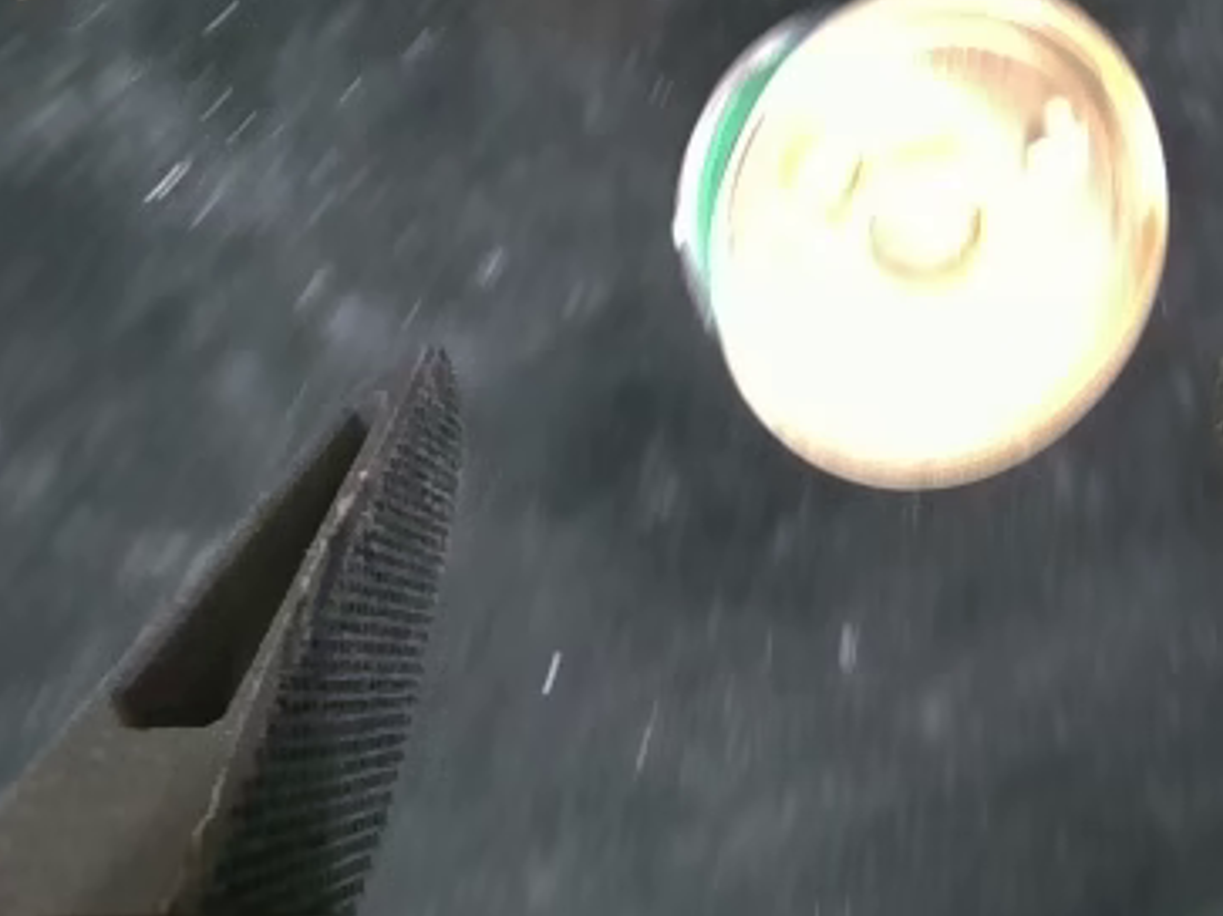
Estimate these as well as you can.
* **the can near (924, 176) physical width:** 0.067m
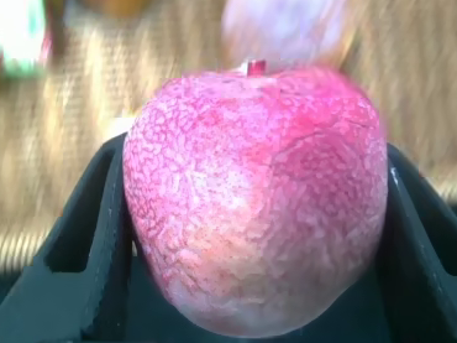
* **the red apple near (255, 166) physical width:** 0.061m
